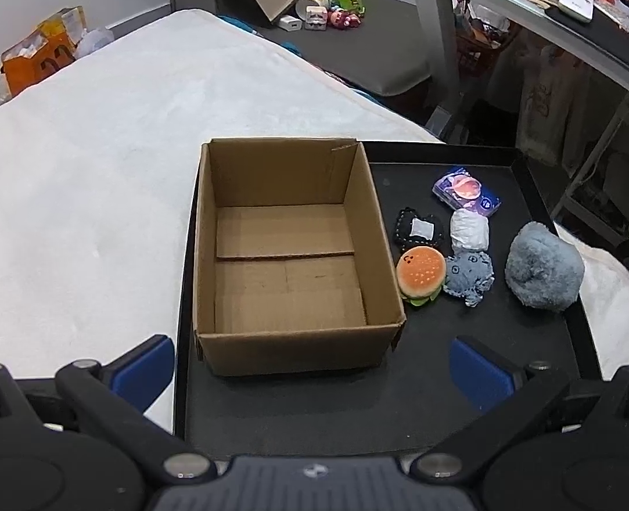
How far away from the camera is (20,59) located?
0.985 m

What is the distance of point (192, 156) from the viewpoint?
50.9 cm

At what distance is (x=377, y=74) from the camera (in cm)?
67.9

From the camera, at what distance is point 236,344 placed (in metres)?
0.292

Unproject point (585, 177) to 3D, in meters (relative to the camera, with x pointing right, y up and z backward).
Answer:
(0.535, 0.148, -0.723)

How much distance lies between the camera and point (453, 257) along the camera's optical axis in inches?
17.21

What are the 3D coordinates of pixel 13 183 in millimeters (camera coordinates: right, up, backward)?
(-404, 92, -471)

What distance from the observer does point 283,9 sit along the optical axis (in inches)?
30.30

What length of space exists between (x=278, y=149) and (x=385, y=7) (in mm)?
695

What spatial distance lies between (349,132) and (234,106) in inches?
6.50

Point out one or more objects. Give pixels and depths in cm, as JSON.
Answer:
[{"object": "white bedcover", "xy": [58, 174], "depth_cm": 48.2}]

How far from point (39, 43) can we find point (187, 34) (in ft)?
2.638

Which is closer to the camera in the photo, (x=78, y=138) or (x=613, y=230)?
(x=78, y=138)

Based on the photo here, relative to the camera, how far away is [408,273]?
0.400 m

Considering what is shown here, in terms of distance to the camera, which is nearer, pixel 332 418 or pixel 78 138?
pixel 332 418

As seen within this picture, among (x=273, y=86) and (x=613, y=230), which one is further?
(x=613, y=230)

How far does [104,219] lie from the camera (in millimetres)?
448

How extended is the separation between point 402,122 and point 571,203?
46.4cm
